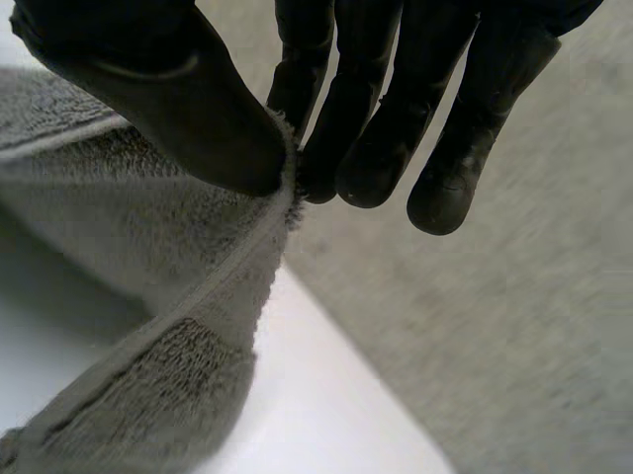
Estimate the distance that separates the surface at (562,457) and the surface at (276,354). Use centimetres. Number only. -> 47.5
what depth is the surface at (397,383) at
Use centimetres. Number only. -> 67.2
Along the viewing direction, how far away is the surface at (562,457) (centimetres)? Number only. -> 59.1
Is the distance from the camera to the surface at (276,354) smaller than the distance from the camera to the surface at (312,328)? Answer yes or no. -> Yes
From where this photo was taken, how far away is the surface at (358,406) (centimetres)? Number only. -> 56.1
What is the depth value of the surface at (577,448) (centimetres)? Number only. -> 58.3
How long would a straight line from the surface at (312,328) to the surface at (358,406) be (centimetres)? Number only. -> 13.6
